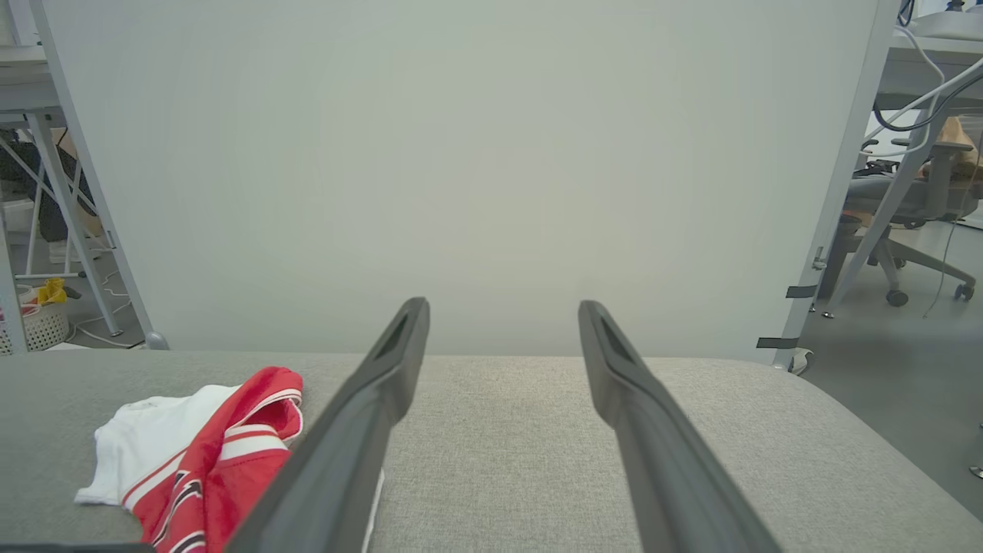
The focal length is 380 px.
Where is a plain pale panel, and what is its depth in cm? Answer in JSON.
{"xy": [461, 154], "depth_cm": 54.9}
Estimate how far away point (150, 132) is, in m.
0.592
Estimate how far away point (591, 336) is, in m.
0.095
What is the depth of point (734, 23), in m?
0.445
